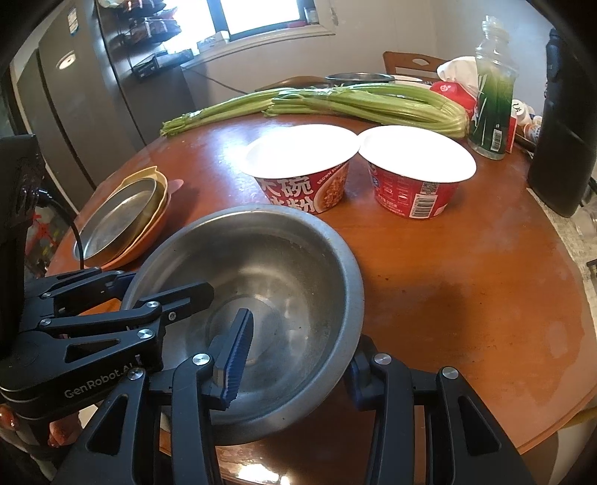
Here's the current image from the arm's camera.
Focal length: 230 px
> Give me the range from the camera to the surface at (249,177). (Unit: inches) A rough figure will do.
11 in
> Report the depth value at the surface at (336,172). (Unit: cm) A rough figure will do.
17 cm
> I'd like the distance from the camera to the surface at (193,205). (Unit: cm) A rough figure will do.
26 cm
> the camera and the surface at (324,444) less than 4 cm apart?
no
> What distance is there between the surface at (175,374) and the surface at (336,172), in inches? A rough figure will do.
6 in
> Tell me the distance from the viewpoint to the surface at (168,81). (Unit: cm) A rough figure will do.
87 cm
